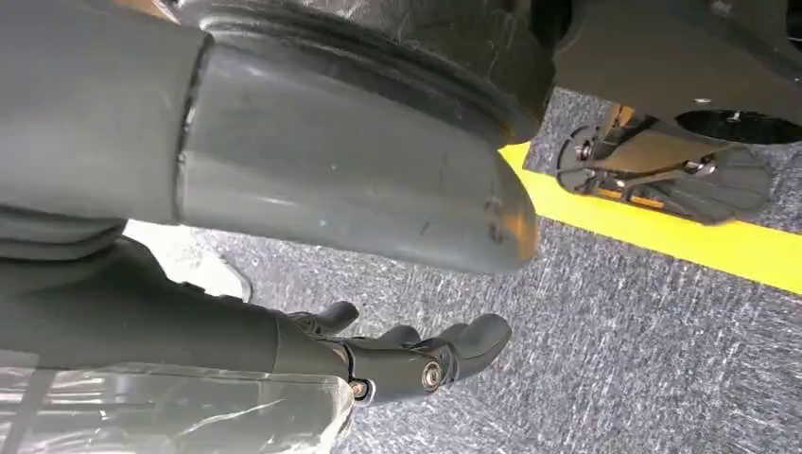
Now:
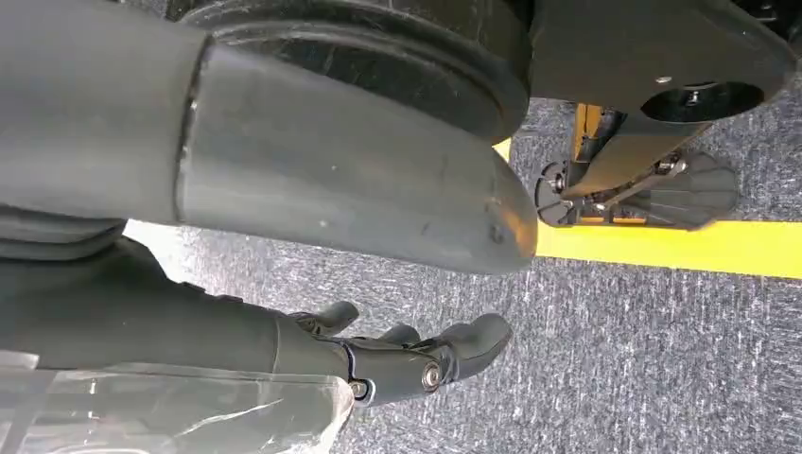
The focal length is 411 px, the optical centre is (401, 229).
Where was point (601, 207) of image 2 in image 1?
[621, 184]
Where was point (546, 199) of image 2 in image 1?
[569, 162]
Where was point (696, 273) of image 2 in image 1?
[697, 267]
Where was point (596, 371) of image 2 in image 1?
[575, 337]
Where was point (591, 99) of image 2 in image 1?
[622, 101]
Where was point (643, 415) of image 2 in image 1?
[607, 384]
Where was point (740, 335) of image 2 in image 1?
[720, 333]
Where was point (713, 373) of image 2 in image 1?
[684, 361]
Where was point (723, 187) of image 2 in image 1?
[752, 188]
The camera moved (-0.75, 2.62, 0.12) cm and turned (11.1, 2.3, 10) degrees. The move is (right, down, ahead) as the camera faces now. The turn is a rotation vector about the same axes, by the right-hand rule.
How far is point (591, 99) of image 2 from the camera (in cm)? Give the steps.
Same point in image 1: (622, 101)
Lens distortion: small
Without the rotation = (622, 101) rotated by (-11.1, -2.3, -10) degrees = (574, 153)
Shift in y = 153 - 99 = 54 px
Pixels from centre = 153 - 229 = -76 px
Depth = (focal length * move down - pixels from centre * move ahead) / shift = (411 * 2.62 - (-76) * 0.12) / 54 = (1076.82 - (-9.12)) / 54 = 1085.94 / 54 = 20.1 cm
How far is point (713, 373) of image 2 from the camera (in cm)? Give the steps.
Same point in image 1: (684, 361)
Lens distortion: small
Without the rotation = (684, 361) rotated by (-11.1, -2.3, -10) degrees = (706, 396)
Shift in y = 396 - 373 = 23 px
Pixels from centre = 396 - 229 = 167 px
Depth = (focal length * move down - pixels from centre * move ahead) / shift = (411 * 2.62 - 167 * 0.12) / 23 = (1076.82 - 20.04) / 23 = 1056.78 / 23 = 45.9 cm
